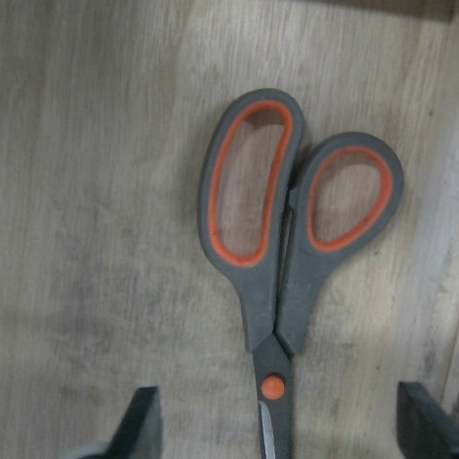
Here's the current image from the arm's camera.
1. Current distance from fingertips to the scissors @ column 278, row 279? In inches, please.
Distance is 1.9 in.
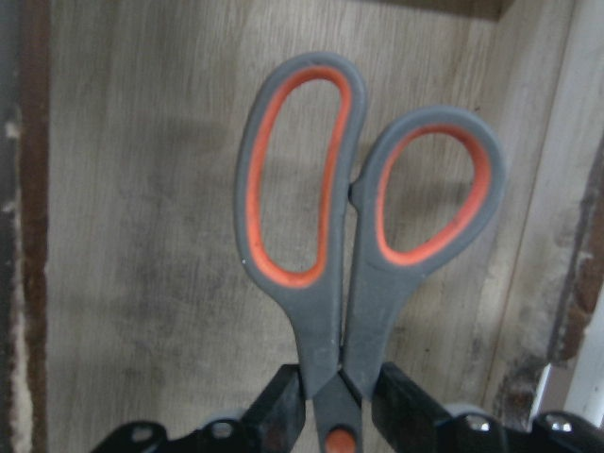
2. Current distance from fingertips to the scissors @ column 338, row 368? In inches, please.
Distance is 0.9 in.
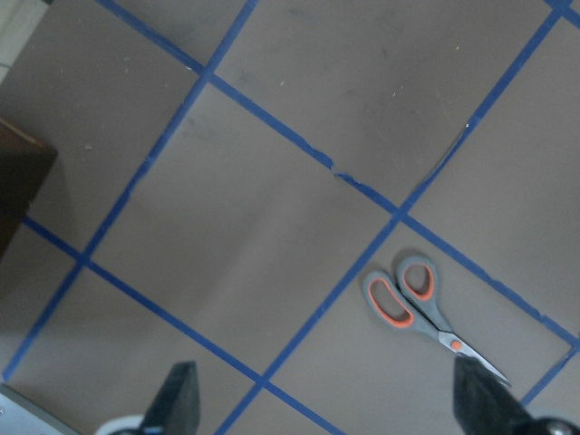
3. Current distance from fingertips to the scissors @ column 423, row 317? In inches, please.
Distance is 12.2 in.
